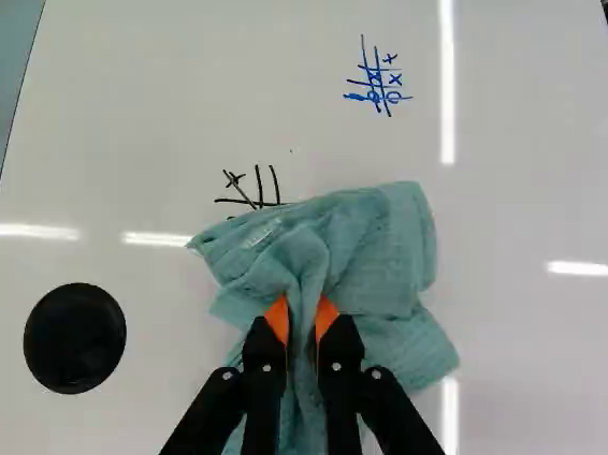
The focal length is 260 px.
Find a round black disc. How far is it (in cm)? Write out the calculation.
Pixel: (73, 338)
Endpoints: (74, 283), (74, 393)
Span in the image = 393 − 283 = 110 px
Real span ≈ 9.1 cm
Distance = focal length × real span / span in the image = 260 × 9.1 / 110 = 21.5 cm
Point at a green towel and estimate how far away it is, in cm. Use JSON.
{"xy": [358, 247], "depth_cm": 20.2}
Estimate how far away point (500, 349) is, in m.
0.207
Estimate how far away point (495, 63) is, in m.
0.239
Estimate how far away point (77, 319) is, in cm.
21.4
